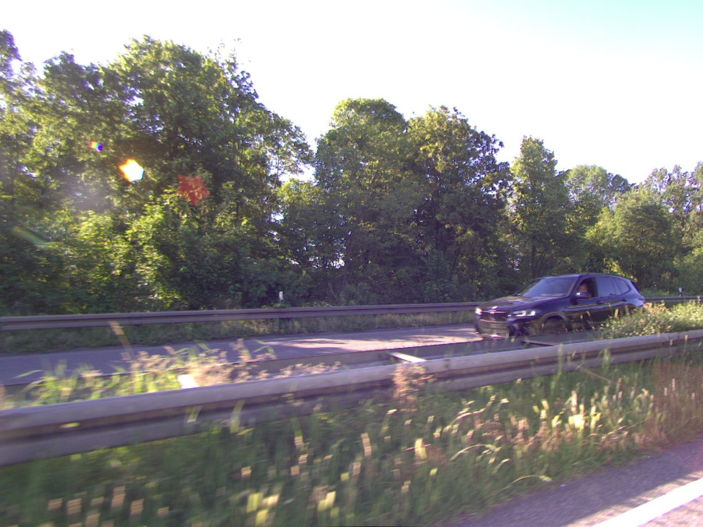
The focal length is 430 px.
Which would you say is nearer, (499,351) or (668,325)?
(499,351)

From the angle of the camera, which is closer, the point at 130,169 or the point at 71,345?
the point at 71,345

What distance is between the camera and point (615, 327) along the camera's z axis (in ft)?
19.4

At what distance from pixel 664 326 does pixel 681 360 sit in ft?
1.53

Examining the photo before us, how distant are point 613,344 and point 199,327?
10.3 metres

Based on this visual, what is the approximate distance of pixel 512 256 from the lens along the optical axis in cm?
6202

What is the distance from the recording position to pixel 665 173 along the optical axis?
194 ft

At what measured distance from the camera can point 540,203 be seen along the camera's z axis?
73.3 ft

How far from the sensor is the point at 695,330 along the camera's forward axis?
19.4 feet

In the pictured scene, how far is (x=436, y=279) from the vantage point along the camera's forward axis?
20.0 meters

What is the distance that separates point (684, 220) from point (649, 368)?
66589 millimetres

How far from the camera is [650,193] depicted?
57.8 m

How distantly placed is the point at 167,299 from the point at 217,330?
3.90 m

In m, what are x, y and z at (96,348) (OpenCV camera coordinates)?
(-5.82, 1.89, 10.23)

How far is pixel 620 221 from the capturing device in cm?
5305

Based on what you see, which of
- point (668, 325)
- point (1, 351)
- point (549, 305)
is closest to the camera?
point (668, 325)

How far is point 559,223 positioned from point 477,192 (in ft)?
16.0

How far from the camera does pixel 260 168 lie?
39195 mm

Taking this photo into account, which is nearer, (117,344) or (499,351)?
(499,351)

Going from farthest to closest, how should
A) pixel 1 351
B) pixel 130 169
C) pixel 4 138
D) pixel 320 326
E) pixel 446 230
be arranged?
pixel 4 138
pixel 446 230
pixel 130 169
pixel 320 326
pixel 1 351

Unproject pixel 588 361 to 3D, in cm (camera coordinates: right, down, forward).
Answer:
(271, 107, 480)

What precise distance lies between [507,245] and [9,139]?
57700 mm

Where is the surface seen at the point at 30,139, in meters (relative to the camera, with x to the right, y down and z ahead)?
(-29.77, -11.07, 42.10)
